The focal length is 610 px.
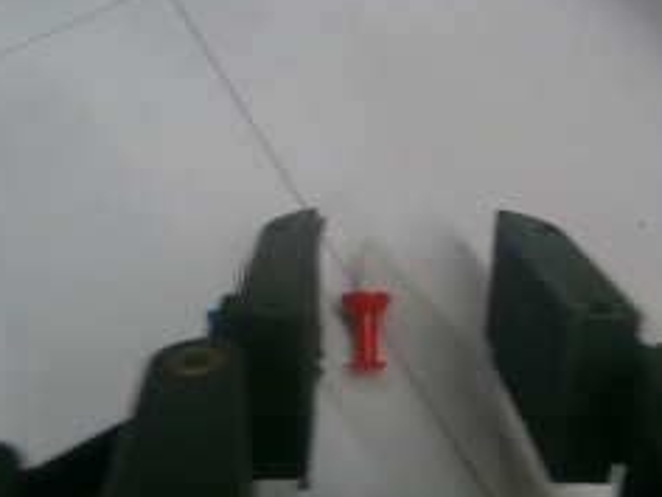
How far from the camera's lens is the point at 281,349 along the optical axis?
0.231 ft

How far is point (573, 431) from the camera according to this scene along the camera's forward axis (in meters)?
0.071

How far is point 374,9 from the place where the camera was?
138mm

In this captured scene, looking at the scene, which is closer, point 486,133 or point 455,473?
point 455,473

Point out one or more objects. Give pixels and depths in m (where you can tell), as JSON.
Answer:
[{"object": "red pushpin", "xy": [366, 327], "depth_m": 0.106}, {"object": "blue pushpin", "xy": [211, 318]}]

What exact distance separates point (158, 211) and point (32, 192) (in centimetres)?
2.6

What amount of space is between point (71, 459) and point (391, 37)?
10.7 centimetres

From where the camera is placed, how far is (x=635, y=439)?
65 mm

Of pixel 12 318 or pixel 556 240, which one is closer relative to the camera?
pixel 556 240

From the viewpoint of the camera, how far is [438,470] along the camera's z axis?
0.102m

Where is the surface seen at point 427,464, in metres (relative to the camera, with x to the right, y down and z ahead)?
(0.016, 0.036, 0.103)

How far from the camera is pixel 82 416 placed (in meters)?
0.107

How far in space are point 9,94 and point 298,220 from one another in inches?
3.00

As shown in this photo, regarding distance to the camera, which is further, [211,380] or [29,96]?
[29,96]

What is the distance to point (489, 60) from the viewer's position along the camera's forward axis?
0.132 metres

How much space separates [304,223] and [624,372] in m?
0.053

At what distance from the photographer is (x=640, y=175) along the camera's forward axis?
12.1 centimetres

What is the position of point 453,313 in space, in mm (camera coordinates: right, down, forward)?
(23, 12, 112)
